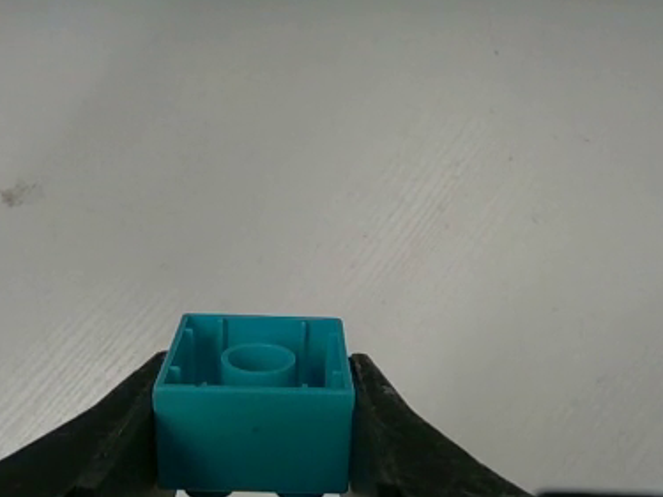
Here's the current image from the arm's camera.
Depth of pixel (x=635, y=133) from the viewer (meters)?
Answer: 0.386 metres.
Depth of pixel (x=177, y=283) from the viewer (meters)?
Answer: 0.347 metres.
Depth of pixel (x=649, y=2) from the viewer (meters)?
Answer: 0.409 metres.
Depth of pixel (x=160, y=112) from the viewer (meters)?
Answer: 0.373 metres.
